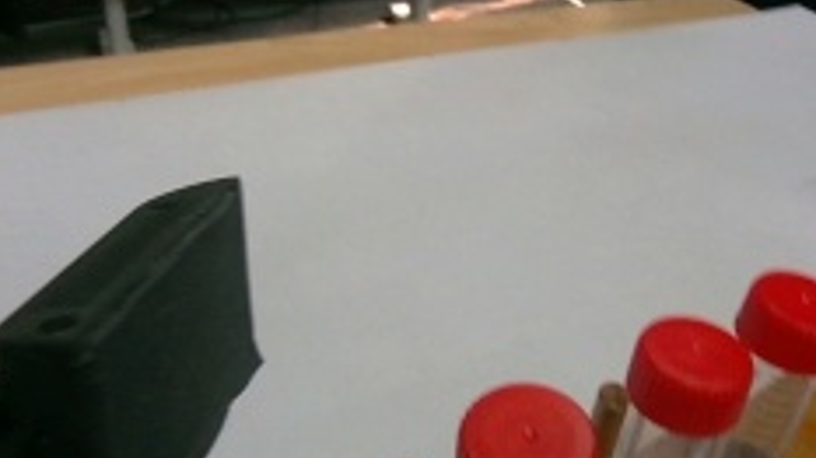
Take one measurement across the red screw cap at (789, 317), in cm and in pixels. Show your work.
Real size ≈ 1.9 cm
Opposite edges: (789, 274), (789, 368)
Size in pixels = 368 − 274 = 94 px
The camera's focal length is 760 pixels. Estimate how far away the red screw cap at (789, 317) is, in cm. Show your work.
Distance = focal length × real size ÷ size in pixels = 760 × 1.9 ÷ 94 = 15.4 cm
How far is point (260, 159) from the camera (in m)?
0.397
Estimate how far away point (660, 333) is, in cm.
13.6
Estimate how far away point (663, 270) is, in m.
0.365
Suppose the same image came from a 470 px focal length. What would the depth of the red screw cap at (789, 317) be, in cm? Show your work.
Distance = focal length × real size ÷ size in pixels = 470 × 1.9 ÷ 94 = 9.5 cm
